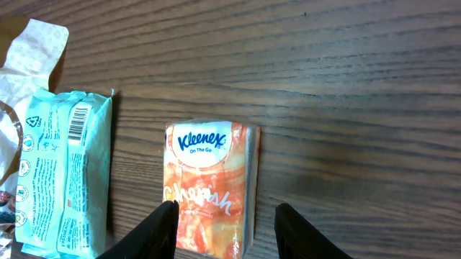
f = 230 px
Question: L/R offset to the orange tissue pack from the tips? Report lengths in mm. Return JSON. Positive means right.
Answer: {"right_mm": -8}

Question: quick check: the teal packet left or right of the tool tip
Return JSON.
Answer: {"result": "left"}

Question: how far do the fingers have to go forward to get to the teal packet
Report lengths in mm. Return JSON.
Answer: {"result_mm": 65}

